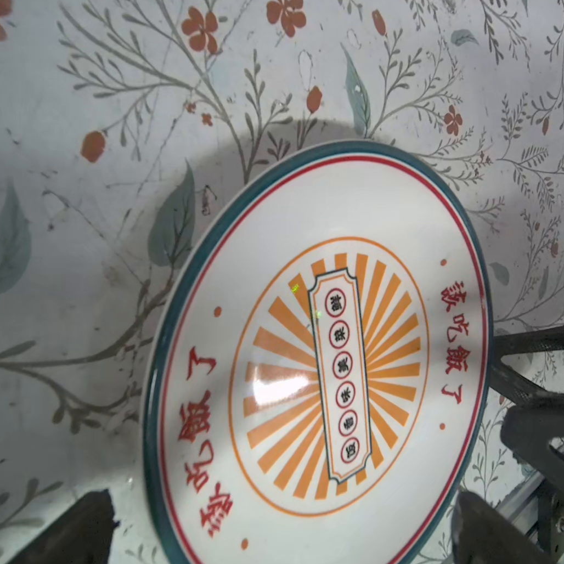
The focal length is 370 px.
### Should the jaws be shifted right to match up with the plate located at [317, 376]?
Yes

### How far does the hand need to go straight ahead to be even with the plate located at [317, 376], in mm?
61 mm or so.

